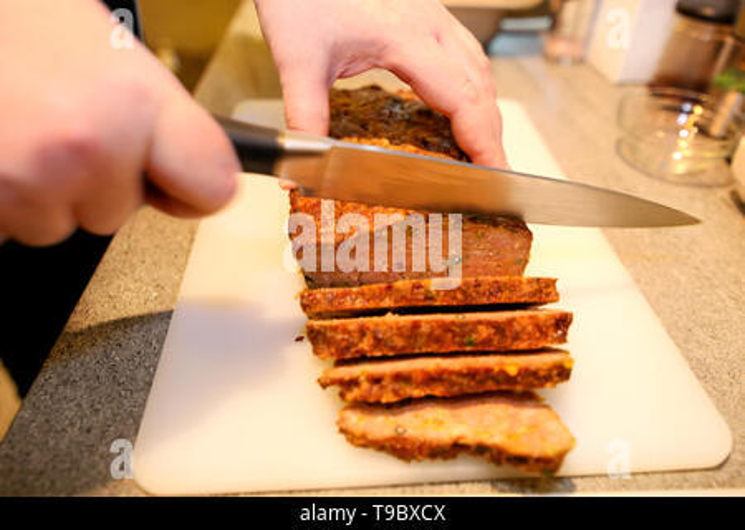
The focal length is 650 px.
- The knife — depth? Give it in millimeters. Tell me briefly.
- Roughly 310mm.
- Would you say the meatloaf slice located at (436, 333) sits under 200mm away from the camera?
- no
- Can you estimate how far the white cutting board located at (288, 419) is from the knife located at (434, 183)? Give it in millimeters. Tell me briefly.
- Just about 129mm.
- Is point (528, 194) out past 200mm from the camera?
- yes
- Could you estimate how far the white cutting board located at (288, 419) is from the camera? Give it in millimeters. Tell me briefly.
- Maybe 296mm.
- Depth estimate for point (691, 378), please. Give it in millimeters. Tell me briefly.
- 314mm, roughly.
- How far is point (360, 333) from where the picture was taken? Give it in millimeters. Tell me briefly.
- 281mm or so.
